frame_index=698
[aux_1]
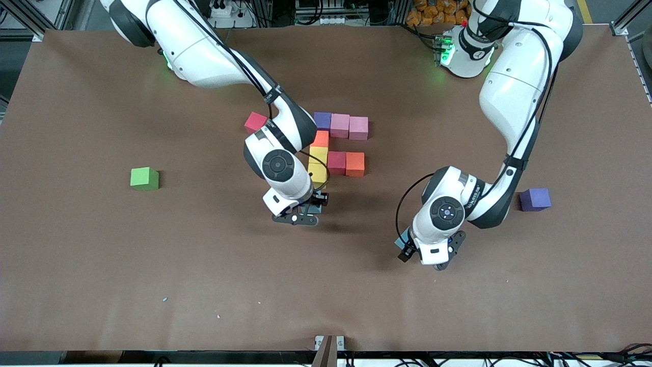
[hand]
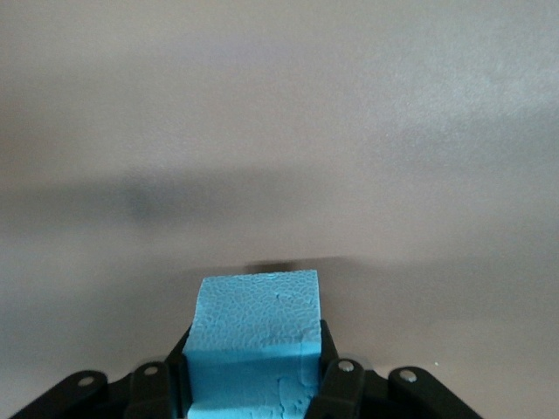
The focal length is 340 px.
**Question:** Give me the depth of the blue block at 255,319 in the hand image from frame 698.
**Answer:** about 14.1cm

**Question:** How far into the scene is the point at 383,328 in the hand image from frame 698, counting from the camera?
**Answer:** about 20.2cm

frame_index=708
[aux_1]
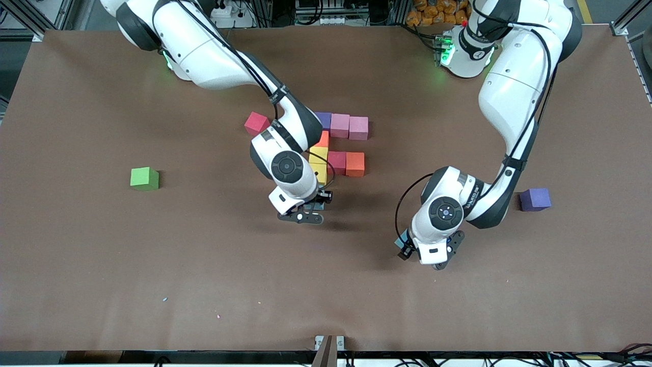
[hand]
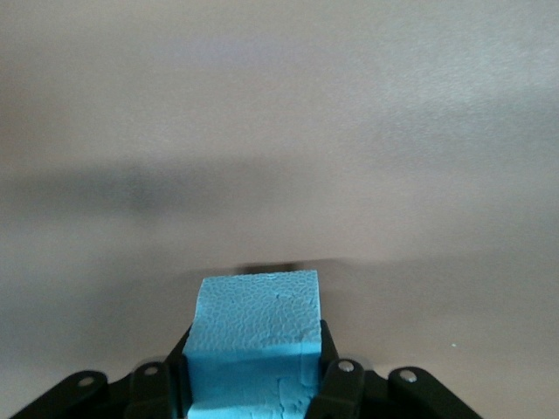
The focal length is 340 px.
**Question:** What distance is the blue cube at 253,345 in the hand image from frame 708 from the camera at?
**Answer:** about 12.7cm

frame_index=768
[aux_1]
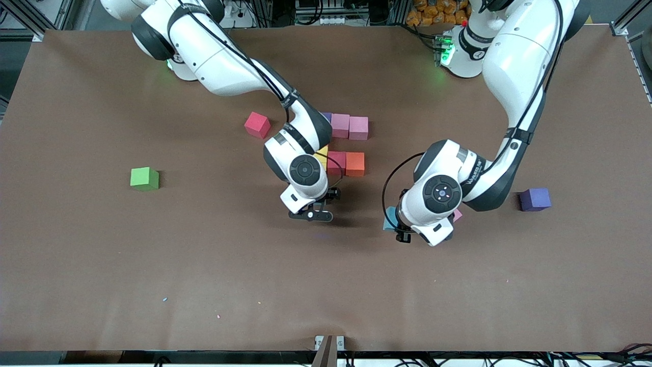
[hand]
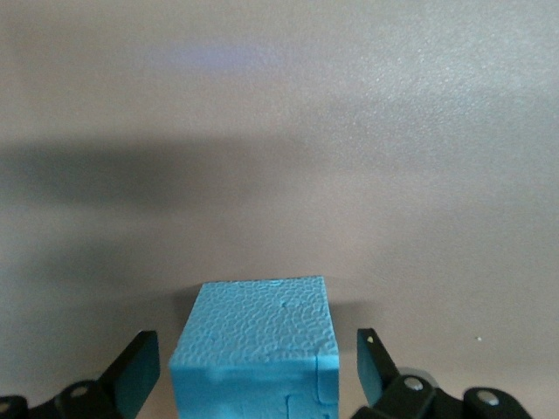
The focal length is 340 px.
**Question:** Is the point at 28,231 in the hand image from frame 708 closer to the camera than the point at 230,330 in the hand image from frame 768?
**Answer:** nope

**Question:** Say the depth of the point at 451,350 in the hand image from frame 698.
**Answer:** about 20.0cm

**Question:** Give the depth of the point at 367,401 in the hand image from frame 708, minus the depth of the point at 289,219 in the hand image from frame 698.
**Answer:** -9.3cm

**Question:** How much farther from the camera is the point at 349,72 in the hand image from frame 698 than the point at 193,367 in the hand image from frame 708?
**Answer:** 5.3cm

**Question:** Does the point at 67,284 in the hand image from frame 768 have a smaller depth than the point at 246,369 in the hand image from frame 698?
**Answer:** nope

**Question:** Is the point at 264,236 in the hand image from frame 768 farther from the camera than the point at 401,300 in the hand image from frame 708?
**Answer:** nope

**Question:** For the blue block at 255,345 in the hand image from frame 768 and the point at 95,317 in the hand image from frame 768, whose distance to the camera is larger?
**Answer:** the point at 95,317 in the hand image from frame 768

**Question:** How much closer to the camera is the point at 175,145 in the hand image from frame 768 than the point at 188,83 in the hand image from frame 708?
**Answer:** 2.9cm

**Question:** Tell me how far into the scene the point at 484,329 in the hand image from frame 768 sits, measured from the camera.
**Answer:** about 17.1cm

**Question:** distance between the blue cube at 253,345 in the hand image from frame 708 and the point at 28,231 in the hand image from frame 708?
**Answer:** about 17.1cm

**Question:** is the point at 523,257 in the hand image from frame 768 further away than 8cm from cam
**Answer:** yep

